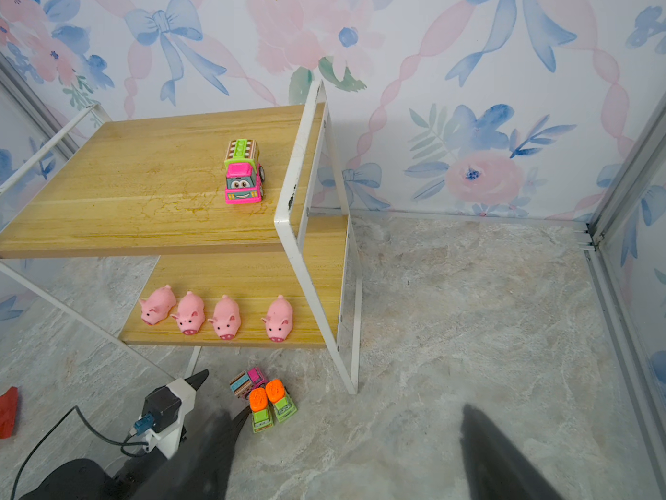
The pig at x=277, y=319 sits 37.7cm from the camera.
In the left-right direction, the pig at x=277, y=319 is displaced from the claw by 7.8cm to the left.
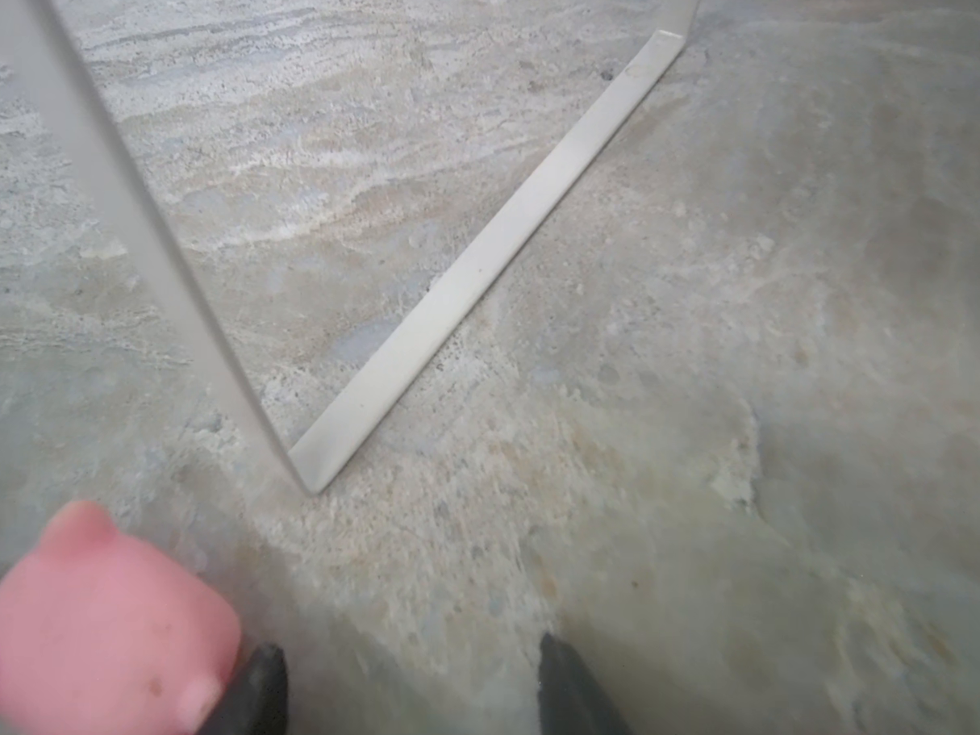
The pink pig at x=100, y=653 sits 8.3cm from the camera.
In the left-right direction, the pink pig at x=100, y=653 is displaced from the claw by 4.6cm to the left.
